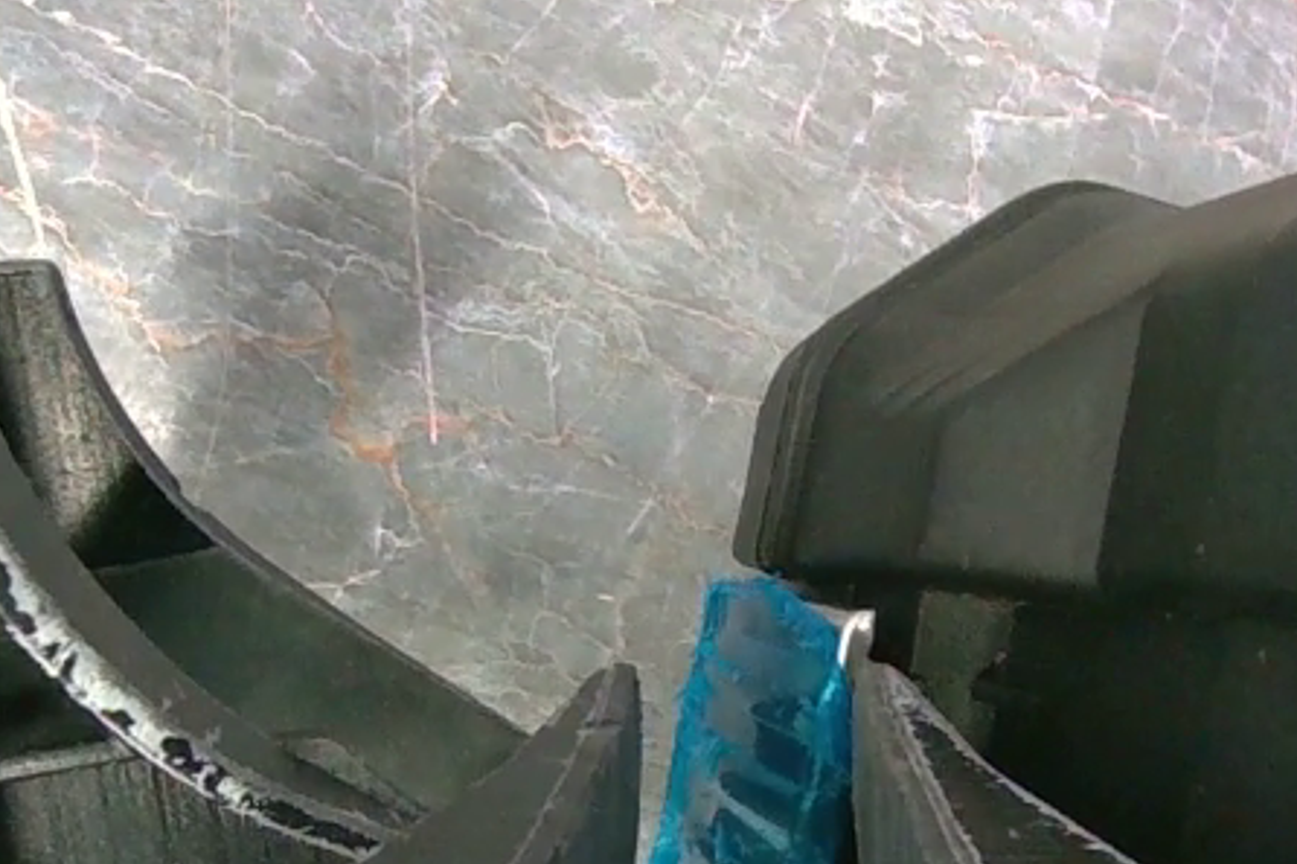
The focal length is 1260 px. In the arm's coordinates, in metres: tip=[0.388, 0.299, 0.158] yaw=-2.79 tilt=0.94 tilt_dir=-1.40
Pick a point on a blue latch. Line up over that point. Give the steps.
Blue latch: at (754, 839)
Spot straight below the gripper: (707, 679)
Gap right in the picture ≈ 0.004 m
Gap up in the picture ≈ -0.020 m
Picture right, in the arm's axes = (cos(yaw), sin(yaw)) = (cos(-2.79), sin(-2.79)) = (-0.939, -0.344)
Picture up, in the arm's axes = (-sin(yaw), cos(yaw)) = (0.344, -0.939)
Move = gap right * picture right + gap up * picture up = 0.004 * (-0.939, -0.344) + (-0.020) * (0.344, -0.939) = (-0.011, 0.017) m
Target = tip + move = (0.388, 0.299) + (-0.011, 0.017) = (0.377, 0.316) m
Distance to move = sqrt((-0.011)^2 + 0.017^2) = 0.02025 m
Lined up before moving (within 0.02 m)? 0.02025 >= 0.02, so no
